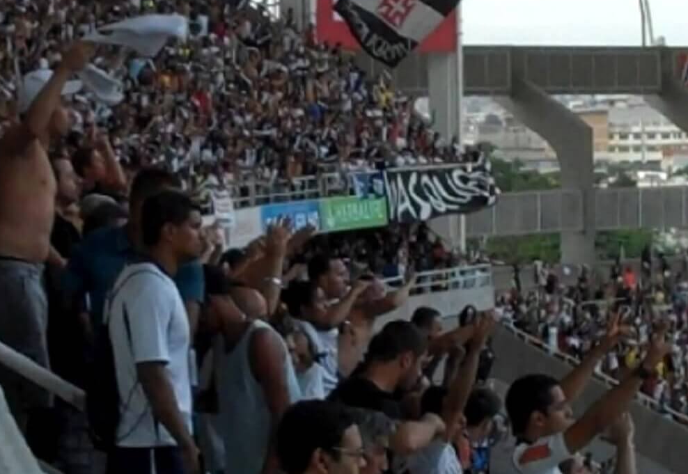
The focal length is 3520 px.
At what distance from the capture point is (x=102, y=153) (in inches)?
513

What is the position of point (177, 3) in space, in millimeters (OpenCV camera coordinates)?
(-2186, -3079, 46253)

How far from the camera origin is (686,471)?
4992 cm

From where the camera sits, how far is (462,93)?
65.5 m

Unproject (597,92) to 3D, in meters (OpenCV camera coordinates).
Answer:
(5.28, -3.00, 73.20)

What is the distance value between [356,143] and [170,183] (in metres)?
38.1

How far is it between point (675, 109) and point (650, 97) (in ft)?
2.01

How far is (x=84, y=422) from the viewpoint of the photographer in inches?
396

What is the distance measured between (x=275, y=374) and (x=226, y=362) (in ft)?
1.27

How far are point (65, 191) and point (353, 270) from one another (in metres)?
7.69

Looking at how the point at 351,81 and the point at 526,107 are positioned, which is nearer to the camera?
the point at 351,81

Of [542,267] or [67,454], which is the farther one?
[542,267]

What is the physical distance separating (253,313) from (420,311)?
9.66ft

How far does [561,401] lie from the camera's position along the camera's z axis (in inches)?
415

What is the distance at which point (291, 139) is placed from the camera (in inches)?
1782

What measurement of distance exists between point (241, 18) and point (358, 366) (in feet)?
130

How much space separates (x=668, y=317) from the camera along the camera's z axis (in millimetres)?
56310

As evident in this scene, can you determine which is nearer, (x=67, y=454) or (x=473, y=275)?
(x=67, y=454)

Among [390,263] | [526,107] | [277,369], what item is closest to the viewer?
[277,369]

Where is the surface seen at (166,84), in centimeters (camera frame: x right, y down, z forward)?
(-203, -174, 4002)

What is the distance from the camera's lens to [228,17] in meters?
49.3

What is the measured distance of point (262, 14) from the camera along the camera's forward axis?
52589 mm

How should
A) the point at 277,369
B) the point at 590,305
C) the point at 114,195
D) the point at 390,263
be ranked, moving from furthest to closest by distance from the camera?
the point at 590,305
the point at 390,263
the point at 114,195
the point at 277,369
